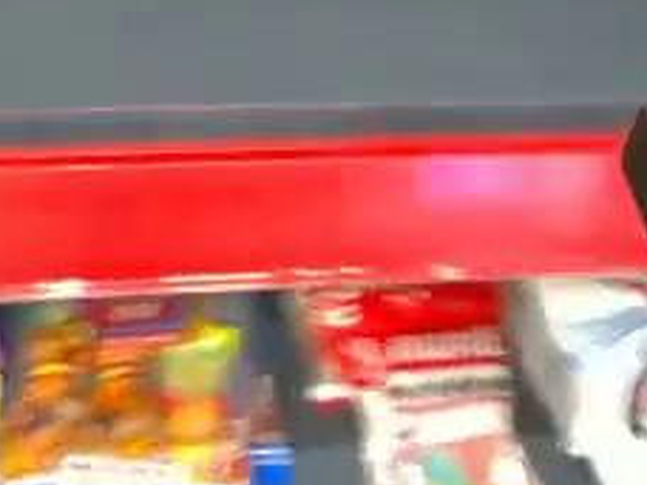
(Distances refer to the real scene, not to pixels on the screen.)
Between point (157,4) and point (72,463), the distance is 38.3 centimeters.
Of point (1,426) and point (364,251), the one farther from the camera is point (1,426).
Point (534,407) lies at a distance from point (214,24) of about 46.3 centimeters.
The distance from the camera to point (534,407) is 65.8 centimeters.
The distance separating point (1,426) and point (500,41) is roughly 42.8 centimeters.
